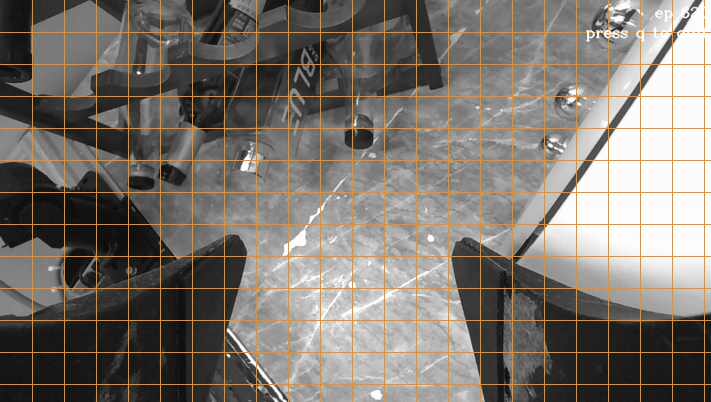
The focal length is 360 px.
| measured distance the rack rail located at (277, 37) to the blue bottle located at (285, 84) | 5.7 centimeters |
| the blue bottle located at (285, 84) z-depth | 36.0 centimeters |
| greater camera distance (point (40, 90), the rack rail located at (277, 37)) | Point (40, 90) |
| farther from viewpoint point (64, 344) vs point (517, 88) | Point (517, 88) |
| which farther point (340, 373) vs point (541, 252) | Point (340, 373) |
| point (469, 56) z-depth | 39.5 centimeters |
